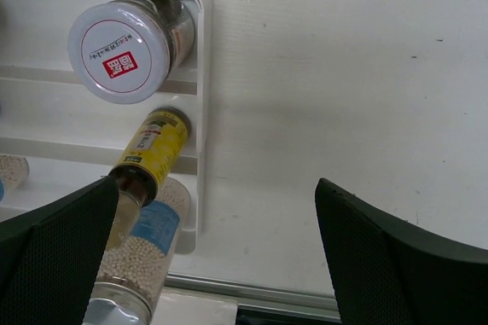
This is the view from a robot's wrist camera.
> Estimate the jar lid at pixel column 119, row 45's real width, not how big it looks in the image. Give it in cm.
6.0 cm.
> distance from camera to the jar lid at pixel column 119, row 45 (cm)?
19.7 cm.
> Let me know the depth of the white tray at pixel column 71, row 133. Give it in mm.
343 mm.
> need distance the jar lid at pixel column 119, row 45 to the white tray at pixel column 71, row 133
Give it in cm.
18.2 cm.
